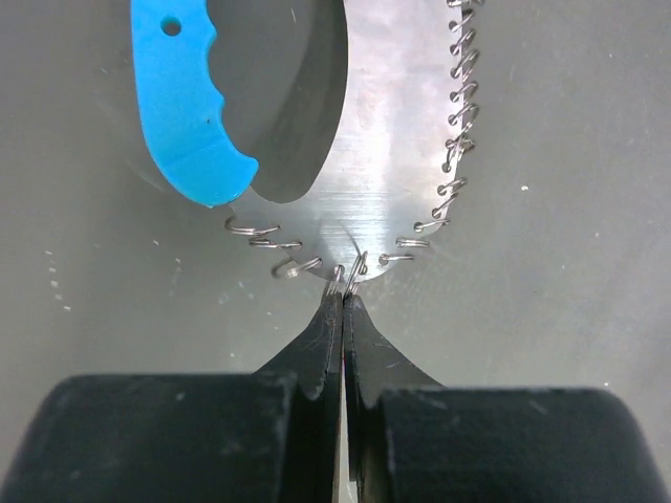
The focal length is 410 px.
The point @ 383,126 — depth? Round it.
It's about 17 centimeters away.
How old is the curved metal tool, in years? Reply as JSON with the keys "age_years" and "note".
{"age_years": null, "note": "The tool's age can't be told from the photo."}
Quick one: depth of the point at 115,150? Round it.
It's about 17 centimeters away.
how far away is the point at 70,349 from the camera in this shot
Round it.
It's roughly 19 centimeters from the lens.
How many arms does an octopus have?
An octopus has eight arms.
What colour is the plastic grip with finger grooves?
It is bright blue.
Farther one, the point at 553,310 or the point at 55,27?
The point at 553,310 is farther.
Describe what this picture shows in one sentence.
A dark two-fingered gripper is at the edge of a curved metal plate with small wire hooks along its rim and a plastic grip, lying on a scuffed grey surface.
